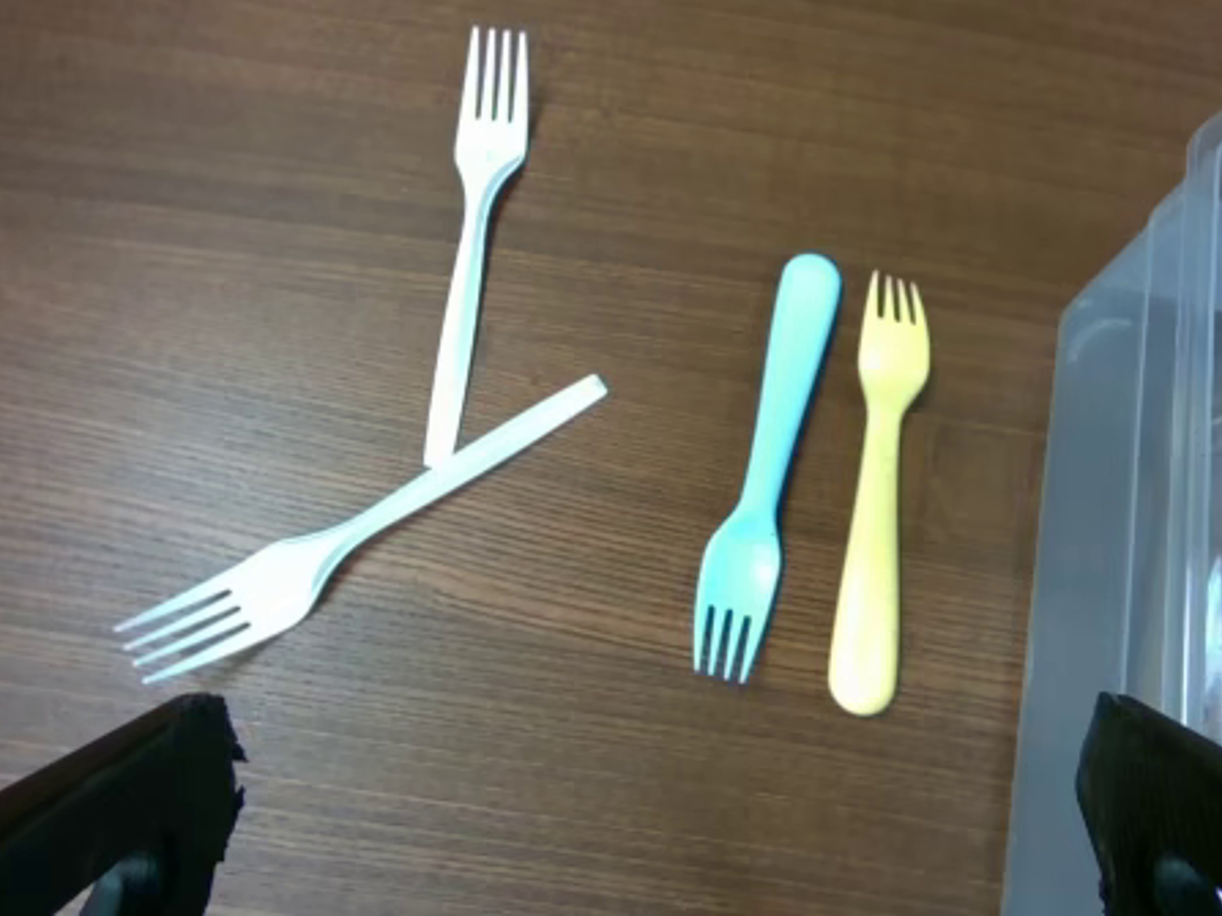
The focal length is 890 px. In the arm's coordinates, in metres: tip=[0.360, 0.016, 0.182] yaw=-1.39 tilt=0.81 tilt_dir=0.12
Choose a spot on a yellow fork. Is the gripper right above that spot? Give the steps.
Yellow fork: at (895, 326)
Spot straight below the gripper: (616, 745)
Offset right in the image ≈ 0.096 m
Offset up in the image ≈ 0.144 m
Image right, in the arm's axes = (cos(yaw), sin(yaw)) = (cos(-1.39), sin(-1.39)) = (0.180, -0.984)
Image up, in the arm's axes = (-sin(yaw), cos(yaw)) = (0.984, 0.180)
Move = offset right · image right + offset up · image up = 0.096 · (0.180, -0.984) + 0.144 · (0.984, 0.180) = (0.159, -0.069) m
New position = tip + move = (0.360, 0.016) + (0.159, -0.069) = (0.519, -0.053) m
Length of the move = √(0.159² + (-0.069)²) = 0.173 m
Lined up (within 0.02 m)? 0.173 ≥ 0.02, so no
